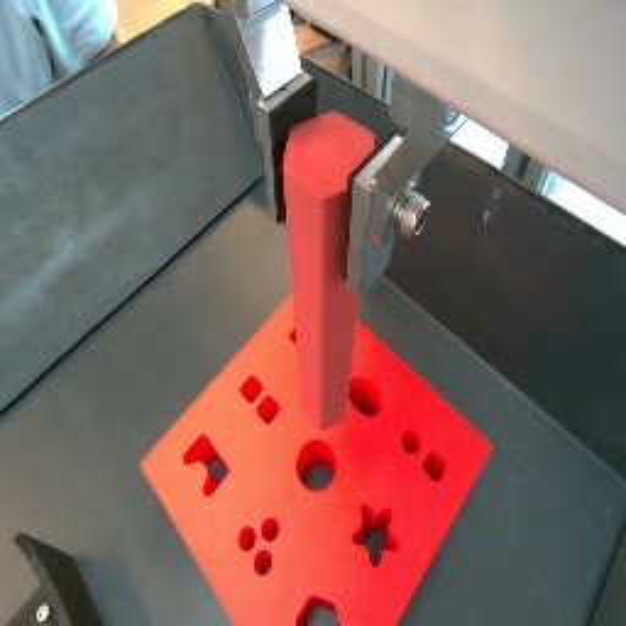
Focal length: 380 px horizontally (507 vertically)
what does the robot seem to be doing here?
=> it seems to be trying to fit a peg into a matching hole in the board.
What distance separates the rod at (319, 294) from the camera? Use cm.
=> approximately 14.9 cm
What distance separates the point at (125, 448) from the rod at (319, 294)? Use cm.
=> approximately 34.9 cm
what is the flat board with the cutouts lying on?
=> a dark grey surface
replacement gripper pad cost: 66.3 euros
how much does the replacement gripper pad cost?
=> 66.3 euros
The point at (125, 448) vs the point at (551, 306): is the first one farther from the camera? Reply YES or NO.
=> YES
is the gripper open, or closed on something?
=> it's closed on a red peg.
